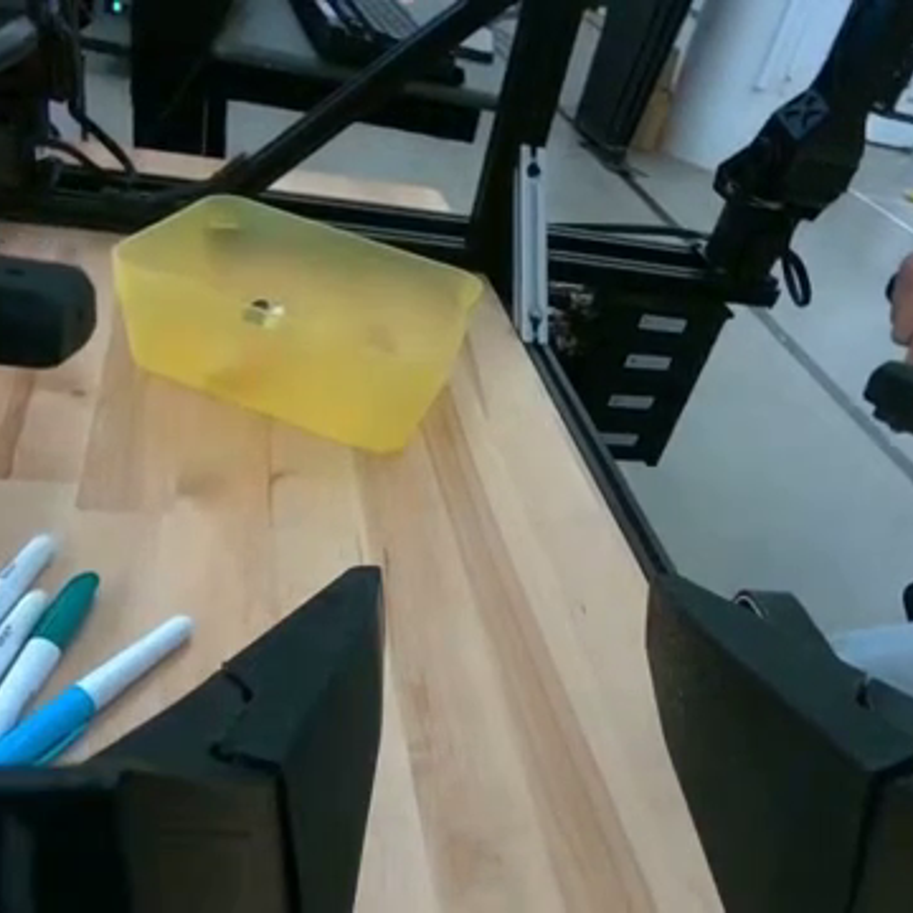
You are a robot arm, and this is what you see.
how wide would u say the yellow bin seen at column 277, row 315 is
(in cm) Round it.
About 18 cm.
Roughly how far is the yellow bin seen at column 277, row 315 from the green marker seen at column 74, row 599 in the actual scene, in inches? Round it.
About 7 in.
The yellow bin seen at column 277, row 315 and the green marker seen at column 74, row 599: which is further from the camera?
The yellow bin.
